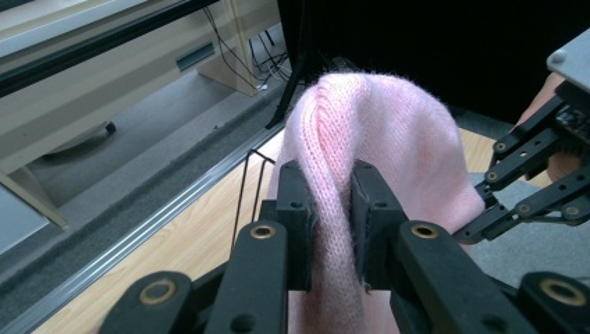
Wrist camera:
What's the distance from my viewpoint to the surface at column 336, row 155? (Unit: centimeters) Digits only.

9.7

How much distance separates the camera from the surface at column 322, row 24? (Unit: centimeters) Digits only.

157.9

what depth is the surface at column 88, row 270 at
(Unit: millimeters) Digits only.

1139

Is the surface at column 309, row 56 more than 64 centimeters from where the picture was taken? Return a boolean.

true

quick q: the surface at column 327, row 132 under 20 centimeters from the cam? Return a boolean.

true

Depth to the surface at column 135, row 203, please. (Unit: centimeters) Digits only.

134.0

